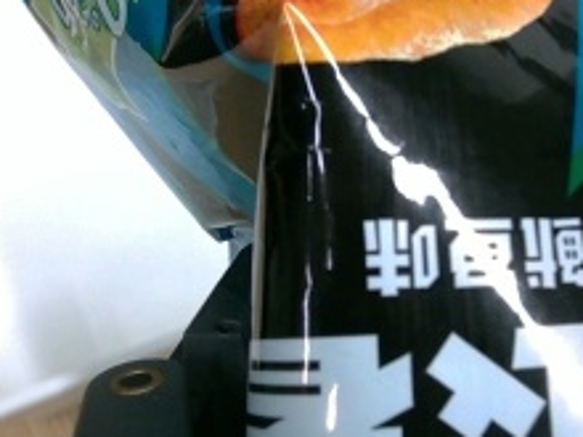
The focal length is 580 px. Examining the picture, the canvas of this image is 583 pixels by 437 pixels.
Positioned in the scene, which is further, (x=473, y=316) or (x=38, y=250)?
(x=38, y=250)

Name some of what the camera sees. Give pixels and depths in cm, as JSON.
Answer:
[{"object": "snack bag", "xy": [496, 319], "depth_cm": 5.9}]

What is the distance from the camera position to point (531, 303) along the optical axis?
59 millimetres

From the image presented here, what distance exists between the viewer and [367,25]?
0.065 m

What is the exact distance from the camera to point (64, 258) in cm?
29.7

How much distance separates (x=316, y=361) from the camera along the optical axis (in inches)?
2.39

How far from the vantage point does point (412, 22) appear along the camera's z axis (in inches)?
2.57

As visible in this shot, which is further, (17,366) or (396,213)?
(17,366)

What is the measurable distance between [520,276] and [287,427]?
0.098 feet

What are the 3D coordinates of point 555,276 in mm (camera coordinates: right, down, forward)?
(29, 6, 60)

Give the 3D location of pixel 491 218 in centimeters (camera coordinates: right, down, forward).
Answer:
(2.2, 0.0, 6.1)

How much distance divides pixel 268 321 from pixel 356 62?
0.030 meters

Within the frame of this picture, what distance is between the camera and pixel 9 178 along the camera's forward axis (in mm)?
310

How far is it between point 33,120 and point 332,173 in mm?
298

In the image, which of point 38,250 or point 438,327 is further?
point 38,250

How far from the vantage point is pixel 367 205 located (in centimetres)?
6.2

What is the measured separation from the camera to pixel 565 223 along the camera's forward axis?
6.1 centimetres
